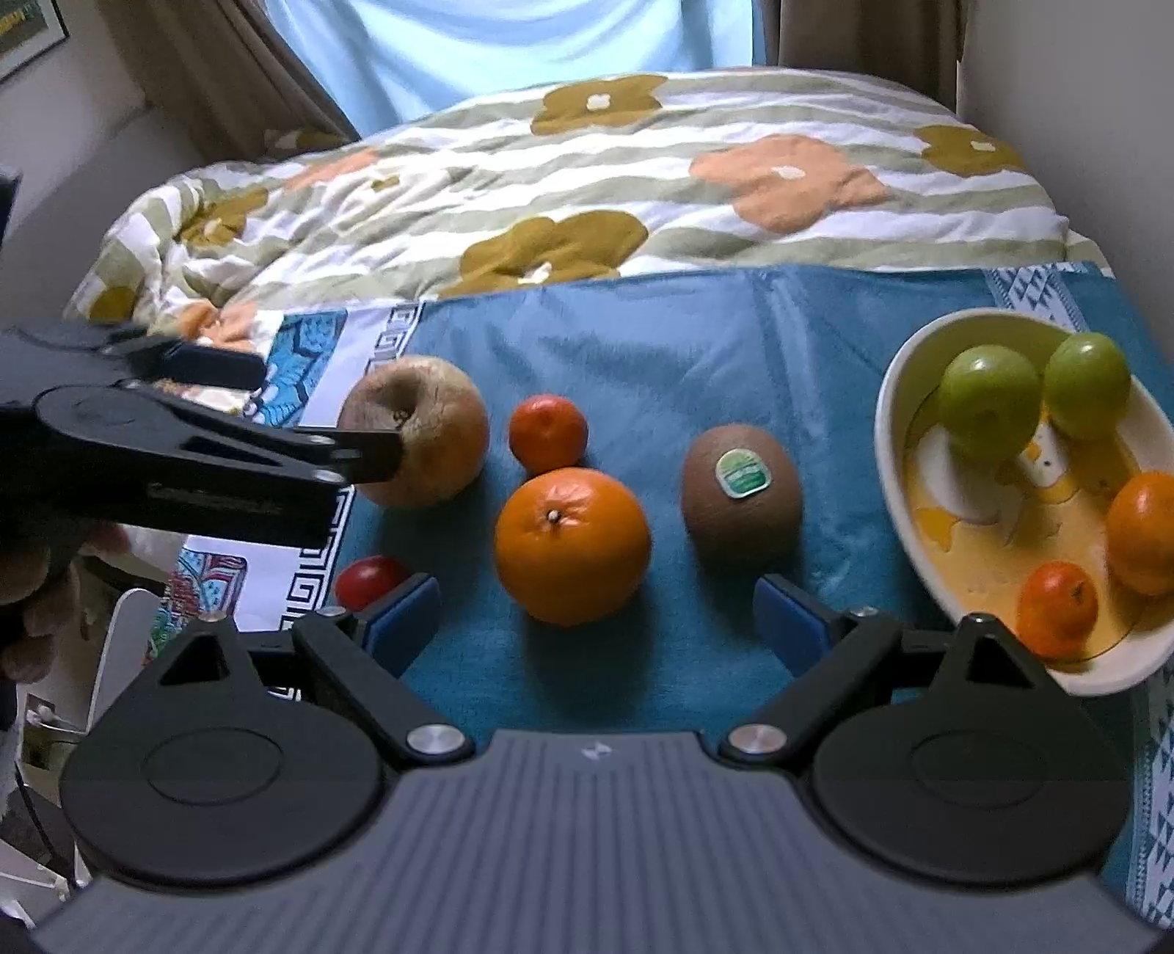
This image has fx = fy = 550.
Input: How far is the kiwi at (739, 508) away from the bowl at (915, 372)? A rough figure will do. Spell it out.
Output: one hundred eighteen millimetres
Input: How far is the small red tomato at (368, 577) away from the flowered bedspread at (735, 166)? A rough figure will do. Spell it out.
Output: seven hundred sixty-two millimetres
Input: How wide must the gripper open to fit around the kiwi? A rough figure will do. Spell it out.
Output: forty-seven millimetres
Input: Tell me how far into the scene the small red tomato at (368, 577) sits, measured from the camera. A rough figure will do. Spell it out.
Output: two hundred twenty millimetres
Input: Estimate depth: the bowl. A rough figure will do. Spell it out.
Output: two hundred twenty-five millimetres
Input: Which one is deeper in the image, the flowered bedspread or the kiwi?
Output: the flowered bedspread
